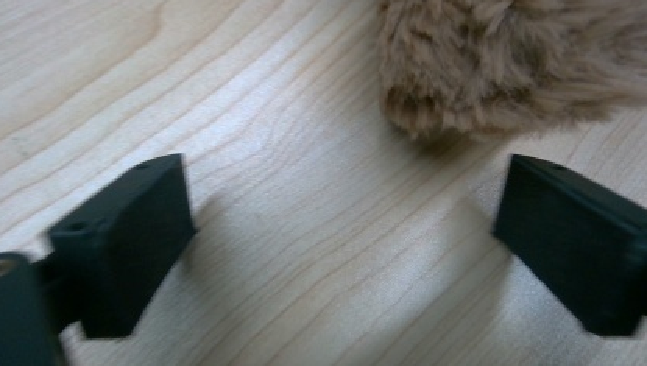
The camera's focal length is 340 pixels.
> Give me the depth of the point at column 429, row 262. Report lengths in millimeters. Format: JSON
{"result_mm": 96}
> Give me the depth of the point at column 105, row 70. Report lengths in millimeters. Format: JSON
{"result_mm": 116}
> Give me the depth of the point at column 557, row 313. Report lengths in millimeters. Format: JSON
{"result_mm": 92}
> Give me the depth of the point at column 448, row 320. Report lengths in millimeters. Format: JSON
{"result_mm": 91}
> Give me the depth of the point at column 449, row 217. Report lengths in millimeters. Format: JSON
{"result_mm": 101}
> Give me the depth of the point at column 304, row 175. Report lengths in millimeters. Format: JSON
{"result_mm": 104}
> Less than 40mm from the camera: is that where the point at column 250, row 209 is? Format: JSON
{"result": false}
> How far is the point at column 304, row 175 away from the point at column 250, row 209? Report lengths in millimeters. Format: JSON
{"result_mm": 19}
